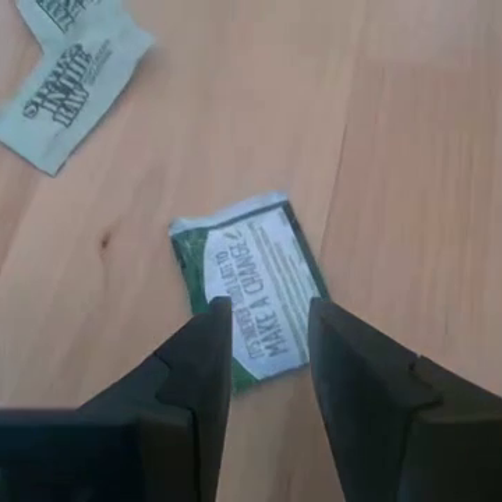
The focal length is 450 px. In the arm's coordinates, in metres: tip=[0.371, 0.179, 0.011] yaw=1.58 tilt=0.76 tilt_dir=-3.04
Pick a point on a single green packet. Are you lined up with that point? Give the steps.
Single green packet: at (250, 283)
Where the gripper would land if it went straight down: (274, 337)
Gap right in the image ≈ -0.007 m
Gap up in the image ≈ 0.015 m
Image right, in the arm's axes = (cos(yaw), sin(yaw)) = (cos(1.58), sin(1.58)) = (-0.009, 1.000)
Image up, in the arm's axes = (-sin(yaw), cos(yaw)) = (-1.000, -0.009)
Move = gap right × image right + gap up × image up = -0.007 × (-0.009, 1.000) + 0.015 × (-1.000, -0.009) = (-0.015, -0.007) m
Goal = tip + move = (0.371, 0.179) + (-0.015, -0.007) = (0.356, 0.172) m
Distance to move = √((-0.015)² + (-0.007)²) = 0.017 m
Lined up (within 0.02 m)? 0.017 < 0.02, so yes
